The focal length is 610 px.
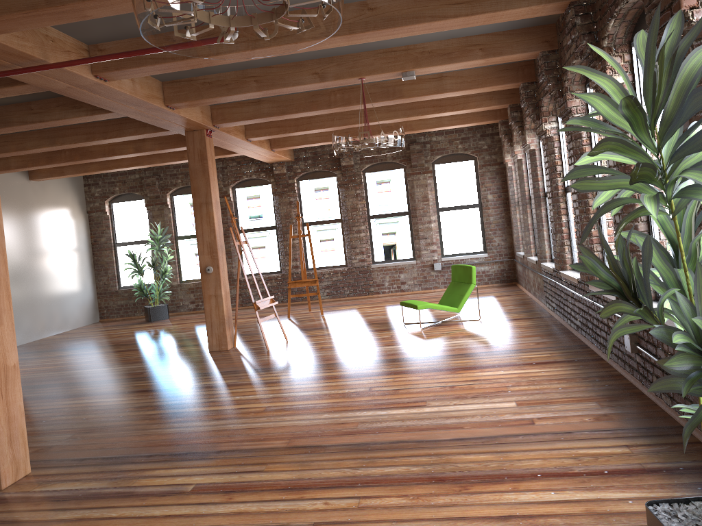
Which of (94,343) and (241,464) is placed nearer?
(241,464)

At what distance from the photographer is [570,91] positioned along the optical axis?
20.2ft

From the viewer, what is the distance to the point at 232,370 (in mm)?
7091

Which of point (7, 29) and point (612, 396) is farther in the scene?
point (612, 396)

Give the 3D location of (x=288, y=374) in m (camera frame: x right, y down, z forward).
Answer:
(-0.67, 1.51, 6.54)

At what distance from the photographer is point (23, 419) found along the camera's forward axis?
14.2 feet

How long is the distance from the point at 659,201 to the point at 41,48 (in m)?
4.68

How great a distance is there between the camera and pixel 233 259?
44.1 feet

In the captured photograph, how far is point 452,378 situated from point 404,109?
4.99 meters

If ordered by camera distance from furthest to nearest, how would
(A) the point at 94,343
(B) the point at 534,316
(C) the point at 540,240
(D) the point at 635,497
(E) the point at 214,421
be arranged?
(A) the point at 94,343 → (C) the point at 540,240 → (B) the point at 534,316 → (E) the point at 214,421 → (D) the point at 635,497

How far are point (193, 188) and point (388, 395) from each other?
4479mm

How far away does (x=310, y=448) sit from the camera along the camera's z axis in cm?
422

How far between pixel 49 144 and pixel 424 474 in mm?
7519

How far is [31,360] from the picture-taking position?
30.7ft

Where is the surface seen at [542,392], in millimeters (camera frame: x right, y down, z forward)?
(1568, 1287, 4969)

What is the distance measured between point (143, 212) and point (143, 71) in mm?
8874

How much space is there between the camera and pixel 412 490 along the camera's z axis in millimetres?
3406

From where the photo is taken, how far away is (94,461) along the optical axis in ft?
14.6

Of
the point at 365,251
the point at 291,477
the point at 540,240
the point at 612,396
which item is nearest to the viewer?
the point at 291,477

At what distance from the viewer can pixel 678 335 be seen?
73.1 inches

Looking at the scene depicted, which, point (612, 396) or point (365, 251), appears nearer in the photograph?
point (612, 396)

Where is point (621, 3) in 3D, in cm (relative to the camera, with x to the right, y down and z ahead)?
(187, -160, 420)

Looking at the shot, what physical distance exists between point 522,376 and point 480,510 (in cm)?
258
